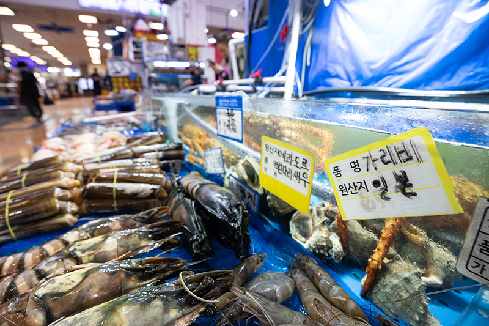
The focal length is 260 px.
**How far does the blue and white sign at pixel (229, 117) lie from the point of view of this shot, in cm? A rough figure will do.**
88 cm

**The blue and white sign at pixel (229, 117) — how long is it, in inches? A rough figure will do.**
6 in

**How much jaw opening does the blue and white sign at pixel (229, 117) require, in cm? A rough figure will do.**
9 cm

